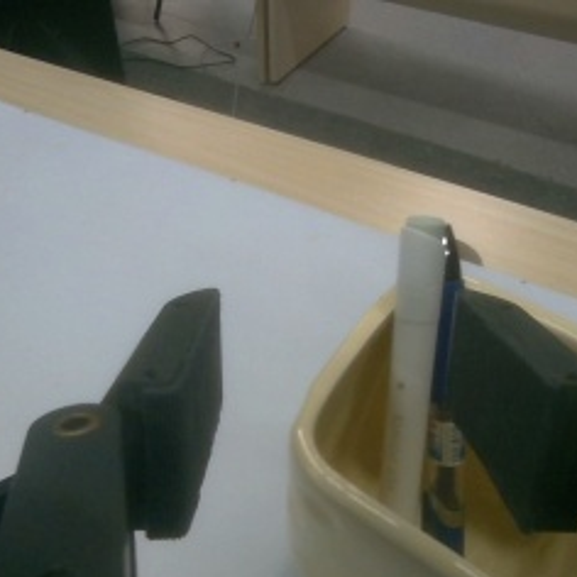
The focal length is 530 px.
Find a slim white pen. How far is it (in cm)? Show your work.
Position in the image: (419, 270)
Endpoints: (392, 368), (431, 371)
Apparent size = sqrt((431 - 392)^2 + (371 - 368)^2) = 39 px
True size ≈ 1.1 cm
Depth = focal length * true size / apparent size = 530 * 1.1 / 39 = 14.9 cm
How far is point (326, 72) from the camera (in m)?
1.818
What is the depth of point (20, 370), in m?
0.272
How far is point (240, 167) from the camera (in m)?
0.415
